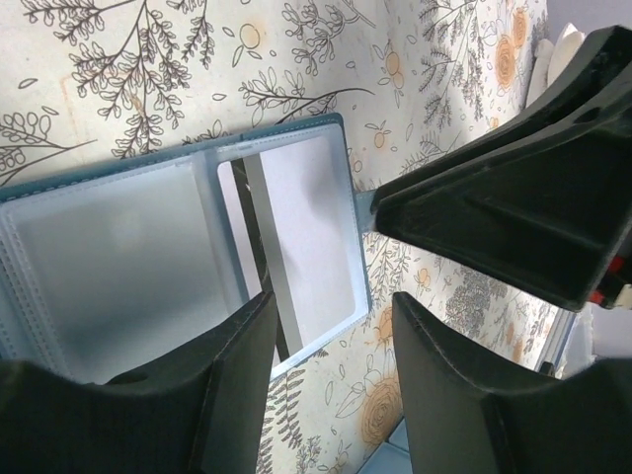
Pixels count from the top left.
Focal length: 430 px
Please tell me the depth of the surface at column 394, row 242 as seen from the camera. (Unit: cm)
24.7 centimetres, roughly.
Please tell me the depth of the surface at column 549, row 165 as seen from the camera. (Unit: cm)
14.2 centimetres, roughly.
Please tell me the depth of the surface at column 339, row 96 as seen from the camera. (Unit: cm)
20.1 centimetres, roughly.
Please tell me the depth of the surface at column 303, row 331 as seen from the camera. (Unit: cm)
18.7 centimetres, roughly.
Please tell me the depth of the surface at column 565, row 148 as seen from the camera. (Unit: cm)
13.9 centimetres, roughly.
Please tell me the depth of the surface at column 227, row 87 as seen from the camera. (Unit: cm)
15.9 centimetres, roughly.
